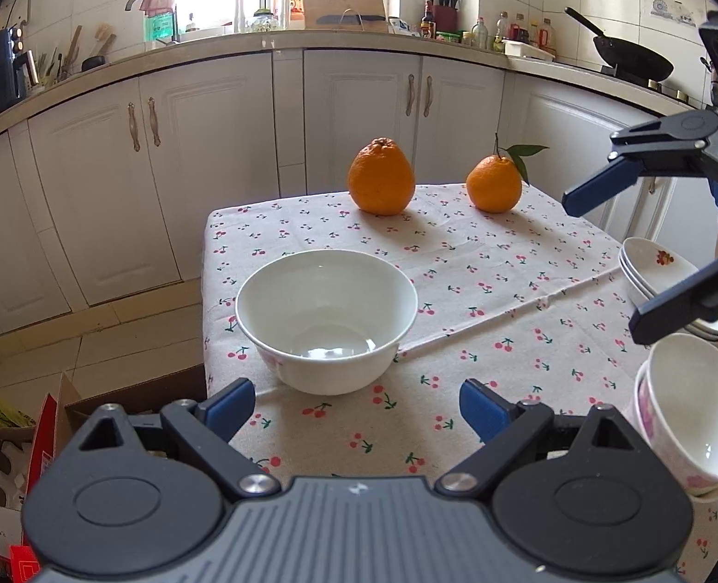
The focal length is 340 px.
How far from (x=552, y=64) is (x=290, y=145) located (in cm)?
87.3

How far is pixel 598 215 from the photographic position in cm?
85.8

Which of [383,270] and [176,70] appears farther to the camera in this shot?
[176,70]

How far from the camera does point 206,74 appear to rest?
2.359 feet

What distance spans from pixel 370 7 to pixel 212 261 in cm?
141.2

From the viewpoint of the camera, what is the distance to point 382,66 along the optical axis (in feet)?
2.910

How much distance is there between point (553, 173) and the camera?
99.1cm

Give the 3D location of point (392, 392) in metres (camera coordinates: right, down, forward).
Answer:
(0.022, 0.064, 0.212)

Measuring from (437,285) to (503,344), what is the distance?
8.5 cm

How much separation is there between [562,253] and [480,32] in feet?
4.210

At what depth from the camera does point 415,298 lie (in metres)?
0.204

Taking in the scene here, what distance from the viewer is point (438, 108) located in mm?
1038

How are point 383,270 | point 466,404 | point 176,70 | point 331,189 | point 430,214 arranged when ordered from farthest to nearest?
1. point 331,189
2. point 176,70
3. point 430,214
4. point 383,270
5. point 466,404

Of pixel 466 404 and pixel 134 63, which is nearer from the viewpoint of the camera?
pixel 466 404

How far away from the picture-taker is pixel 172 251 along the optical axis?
97.8cm

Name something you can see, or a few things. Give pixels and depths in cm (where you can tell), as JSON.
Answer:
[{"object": "red flower", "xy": [665, 258]}, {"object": "cherry-print tablecloth", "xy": [477, 314], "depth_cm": 27.8}, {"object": "plain white bowl", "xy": [326, 319], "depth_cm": 26.0}]

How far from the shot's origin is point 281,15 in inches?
39.34

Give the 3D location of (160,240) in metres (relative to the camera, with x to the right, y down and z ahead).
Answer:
(-0.618, -0.162, 0.940)
